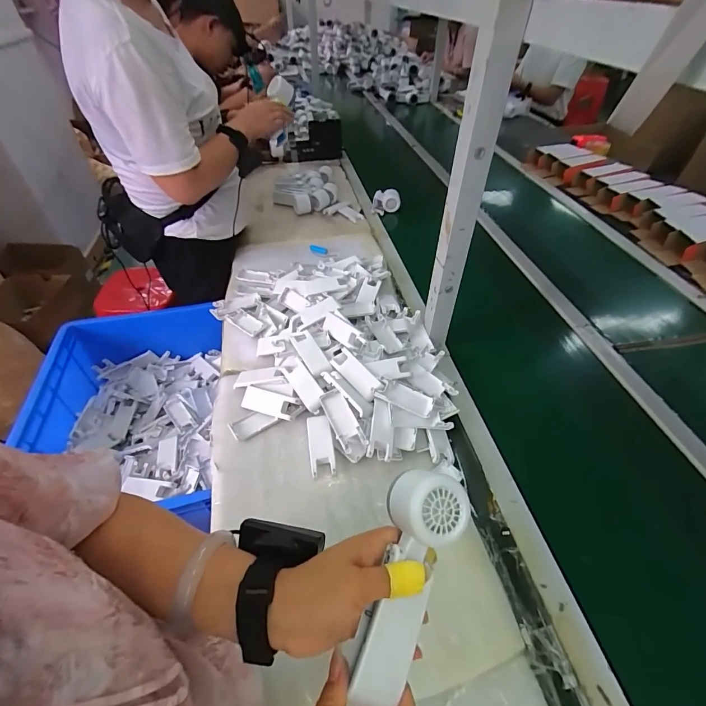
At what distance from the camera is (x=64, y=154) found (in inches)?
30.76

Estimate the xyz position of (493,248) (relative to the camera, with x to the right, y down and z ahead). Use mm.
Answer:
(382, -283, 998)

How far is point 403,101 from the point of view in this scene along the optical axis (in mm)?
2098

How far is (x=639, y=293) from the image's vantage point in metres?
1.09

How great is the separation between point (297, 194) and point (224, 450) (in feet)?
2.89

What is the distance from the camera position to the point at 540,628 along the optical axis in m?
0.44

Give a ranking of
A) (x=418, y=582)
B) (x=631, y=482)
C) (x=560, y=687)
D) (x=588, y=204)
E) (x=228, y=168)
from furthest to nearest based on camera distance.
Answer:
(x=588, y=204), (x=228, y=168), (x=631, y=482), (x=560, y=687), (x=418, y=582)

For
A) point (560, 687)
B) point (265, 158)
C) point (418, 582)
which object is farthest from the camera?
point (265, 158)

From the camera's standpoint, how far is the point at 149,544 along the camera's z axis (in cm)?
28.9

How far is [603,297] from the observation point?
1193 millimetres

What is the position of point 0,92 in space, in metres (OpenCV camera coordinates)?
(-0.678, -0.501, 0.709)

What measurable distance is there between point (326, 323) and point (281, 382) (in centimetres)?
14.6

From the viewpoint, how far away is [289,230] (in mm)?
1096

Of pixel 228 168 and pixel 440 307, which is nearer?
pixel 440 307

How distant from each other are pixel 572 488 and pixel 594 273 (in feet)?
2.70

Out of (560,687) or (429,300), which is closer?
(560,687)

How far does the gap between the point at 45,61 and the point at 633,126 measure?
3.052 ft

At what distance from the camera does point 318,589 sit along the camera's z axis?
0.26m

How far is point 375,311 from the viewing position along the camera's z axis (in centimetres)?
76.1

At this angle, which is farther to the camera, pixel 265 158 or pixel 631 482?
pixel 265 158

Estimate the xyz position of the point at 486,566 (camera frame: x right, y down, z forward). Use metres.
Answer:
(0.173, 0.278, 0.480)

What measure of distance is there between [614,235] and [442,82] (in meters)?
1.57

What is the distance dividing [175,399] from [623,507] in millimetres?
943
